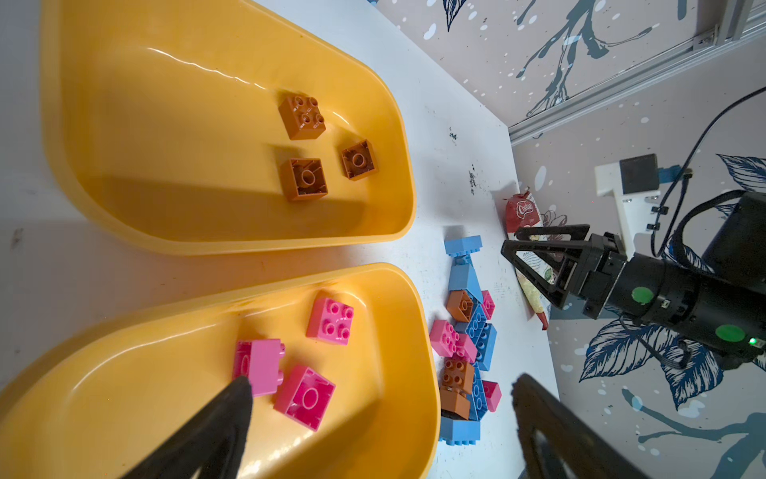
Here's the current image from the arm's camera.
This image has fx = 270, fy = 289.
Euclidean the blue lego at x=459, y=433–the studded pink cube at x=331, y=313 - 21.4 centimetres
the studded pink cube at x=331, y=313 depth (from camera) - 22.7 centimetres
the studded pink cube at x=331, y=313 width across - 3.7 centimetres
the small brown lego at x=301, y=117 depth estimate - 24.6 centimetres
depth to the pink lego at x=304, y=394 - 19.8 centimetres
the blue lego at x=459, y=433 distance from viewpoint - 30.6 centimetres
